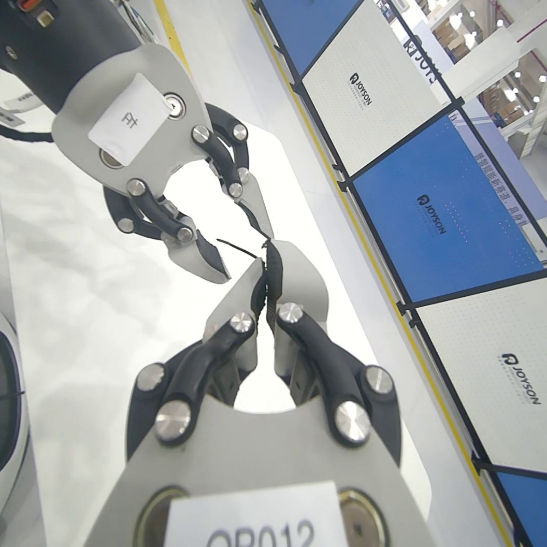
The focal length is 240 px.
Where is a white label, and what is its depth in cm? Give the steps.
Pixel: (136, 114)
Edge pixels: (106, 151), (156, 89)
Span in the image = sqrt((156 - 106)^2 + (151 - 89)^2) = 80 px
True span: about 4.3 cm
Depth = focal length * true span / span in the image = 240 * 4.3 / 80 = 12.9 cm
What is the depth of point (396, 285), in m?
2.254
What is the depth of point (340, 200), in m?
2.282
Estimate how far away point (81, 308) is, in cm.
24.2
